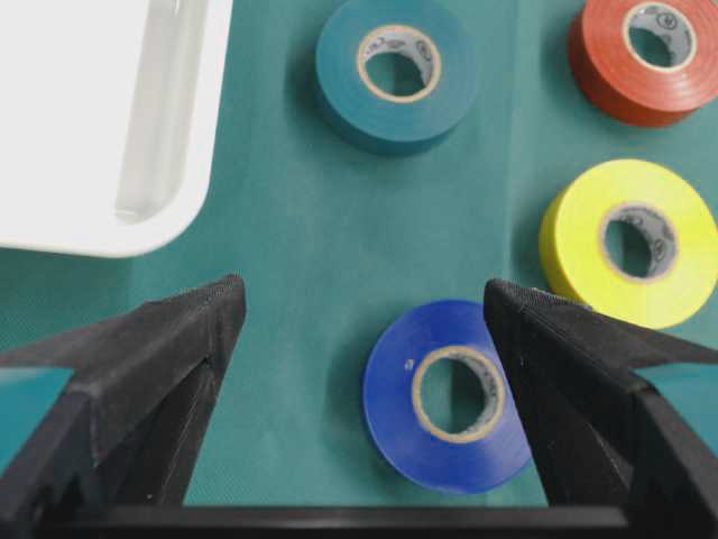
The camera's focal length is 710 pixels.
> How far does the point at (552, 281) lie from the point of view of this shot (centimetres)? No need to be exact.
~31 centimetres
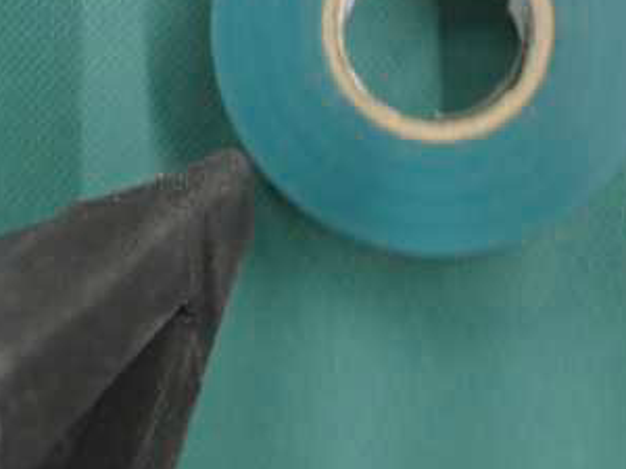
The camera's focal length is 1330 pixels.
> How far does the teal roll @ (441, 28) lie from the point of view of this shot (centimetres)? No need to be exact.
~23 centimetres
